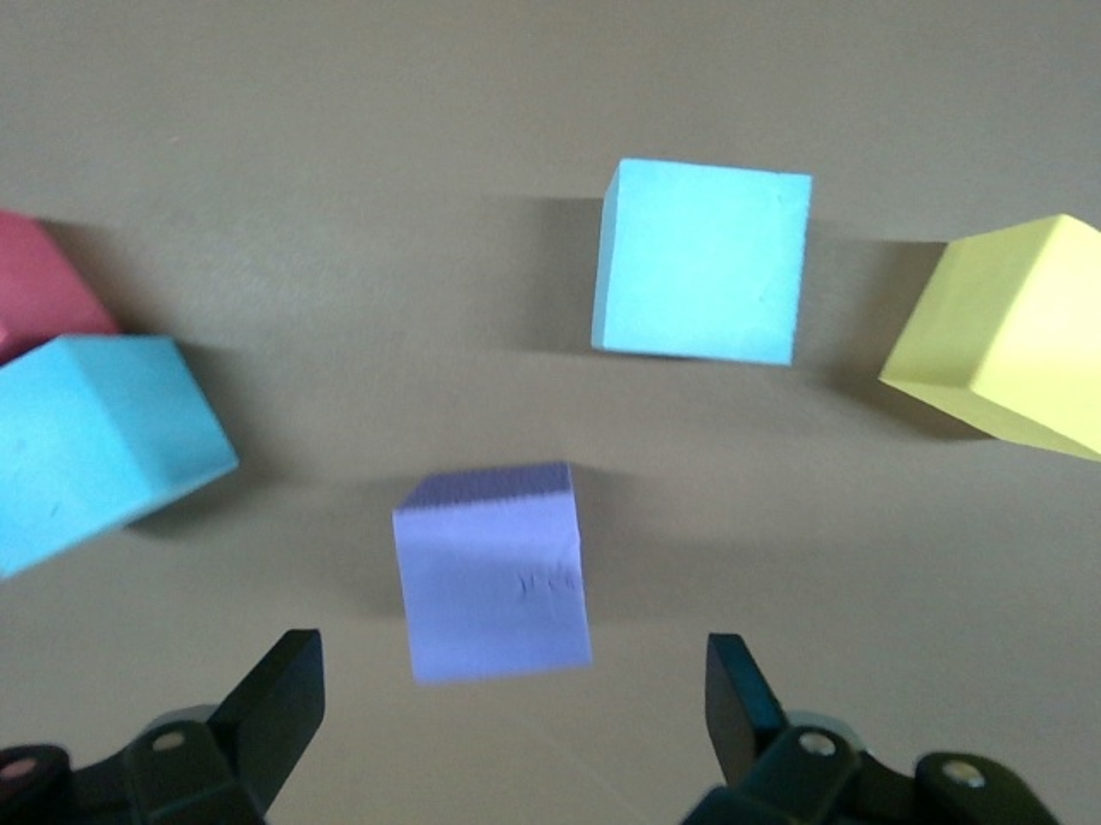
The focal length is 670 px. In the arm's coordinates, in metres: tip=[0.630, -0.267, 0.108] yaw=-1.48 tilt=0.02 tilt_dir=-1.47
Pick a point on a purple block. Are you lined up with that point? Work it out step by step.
Purple block: pixel (494, 573)
Where the gripper would land: (520, 594)
Offset right in the image ~ -0.008 m
Offset up in the image ~ 0.008 m
Image right, in the arm's axes = (cos(yaw), sin(yaw)) = (cos(-1.48), sin(-1.48)) = (0.091, -0.996)
Image up, in the arm's axes = (-sin(yaw), cos(yaw)) = (0.996, 0.091)
Move = offset right * image right + offset up * image up = -0.008 * (0.091, -0.996) + 0.008 * (0.996, 0.091) = (0.007, 0.009) m
Target = tip + move = (0.630, -0.267) + (0.007, 0.009) = (0.637, -0.258) m
Distance to move = sqrt(0.007**2 + 0.009**2) = 0.011 m
Lined up (within 0.02 m)? 0.011 < 0.02, so yes
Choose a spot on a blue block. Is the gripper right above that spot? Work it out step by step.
Blue block: pixel (86, 447)
Where the gripper would land: (520, 594)
Offset right in the image ~ -0.139 m
Offset up in the image ~ 0.052 m
Image right, in the arm's axes = (cos(yaw), sin(yaw)) = (cos(-1.48), sin(-1.48)) = (0.091, -0.996)
Image up, in the arm's axes = (-sin(yaw), cos(yaw)) = (0.996, 0.091)
Move = offset right * image right + offset up * image up = -0.139 * (0.091, -0.996) + 0.052 * (0.996, 0.091) = (0.039, 0.143) m
Target = tip + move = (0.630, -0.267) + (0.039, 0.143) = (0.669, -0.124) m
Distance to move = sqrt(0.039**2 + 0.143**2) = 0.148 m
Lined up (within 0.02 m)? 0.148 >= 0.02, so no
